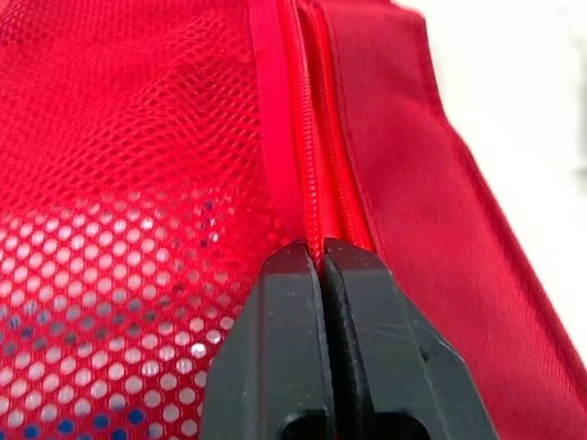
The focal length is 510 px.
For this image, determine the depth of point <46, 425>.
approximately 4 inches
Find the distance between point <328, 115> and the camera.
approximately 5 inches
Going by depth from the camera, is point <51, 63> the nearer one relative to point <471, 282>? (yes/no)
no
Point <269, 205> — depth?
approximately 4 inches
